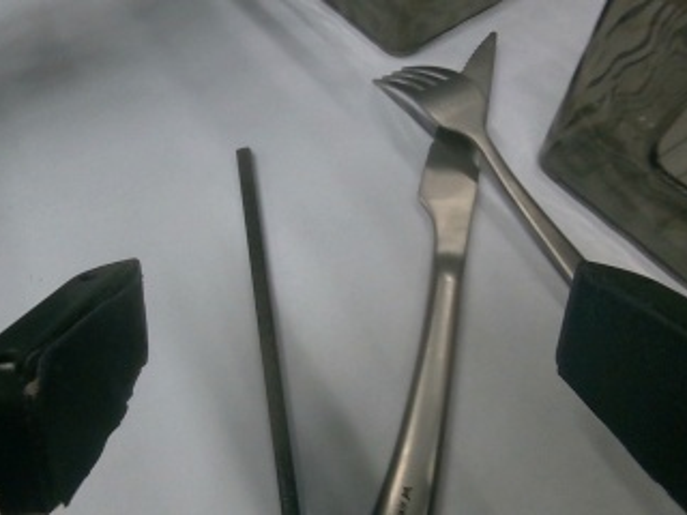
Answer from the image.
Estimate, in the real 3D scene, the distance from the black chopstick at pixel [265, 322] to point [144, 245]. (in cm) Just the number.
6.1
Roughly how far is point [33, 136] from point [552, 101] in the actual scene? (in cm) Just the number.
23.7
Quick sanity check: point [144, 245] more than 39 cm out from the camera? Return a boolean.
false
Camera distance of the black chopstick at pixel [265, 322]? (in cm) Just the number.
15.8
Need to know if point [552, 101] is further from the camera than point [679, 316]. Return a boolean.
true
